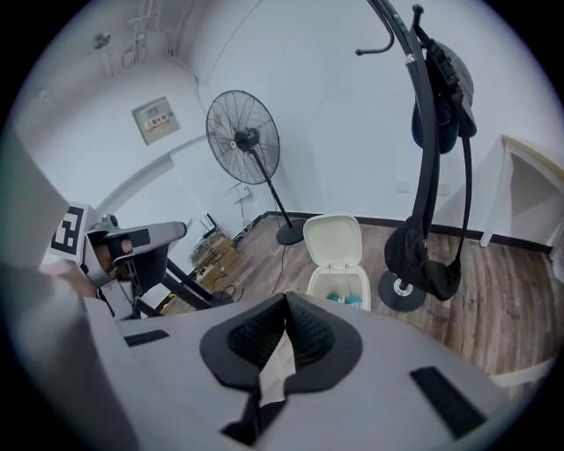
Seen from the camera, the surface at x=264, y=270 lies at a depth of 130 cm.
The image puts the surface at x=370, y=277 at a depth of 79 cm.
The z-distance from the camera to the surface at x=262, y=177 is 122 cm.
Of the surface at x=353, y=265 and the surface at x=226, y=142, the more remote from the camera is the surface at x=226, y=142.
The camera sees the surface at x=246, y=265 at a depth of 149 cm.
